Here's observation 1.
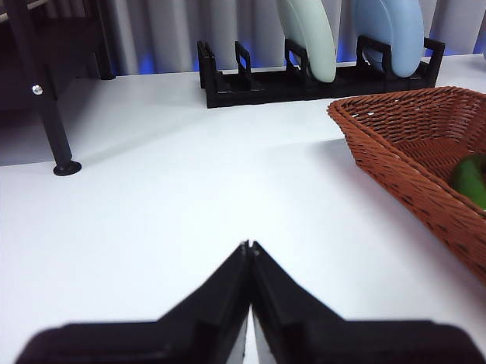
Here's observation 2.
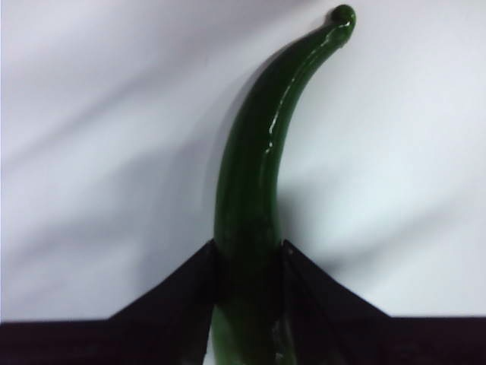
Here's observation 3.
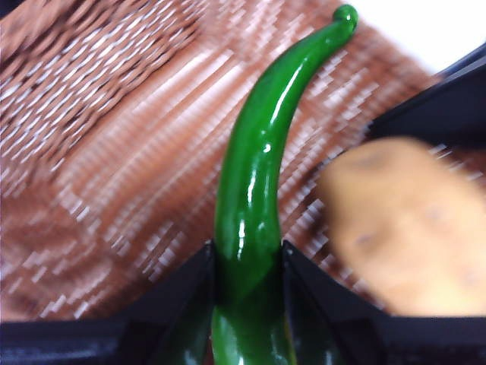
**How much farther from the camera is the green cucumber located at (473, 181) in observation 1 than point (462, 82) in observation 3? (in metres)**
0.15

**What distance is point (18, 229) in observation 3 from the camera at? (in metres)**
0.18

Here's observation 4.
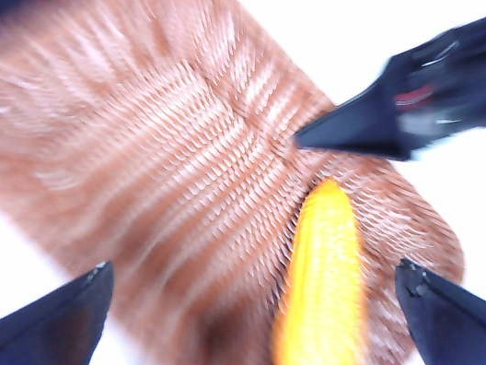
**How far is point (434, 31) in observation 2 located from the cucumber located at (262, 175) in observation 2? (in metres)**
0.10

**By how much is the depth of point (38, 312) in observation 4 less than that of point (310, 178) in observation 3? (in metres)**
0.13

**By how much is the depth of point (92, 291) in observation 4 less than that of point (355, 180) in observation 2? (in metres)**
0.04

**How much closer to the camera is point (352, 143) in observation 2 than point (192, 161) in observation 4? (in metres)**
0.15

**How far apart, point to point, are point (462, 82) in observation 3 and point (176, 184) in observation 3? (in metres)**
0.16

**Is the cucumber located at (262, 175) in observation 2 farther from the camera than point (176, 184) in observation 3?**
no

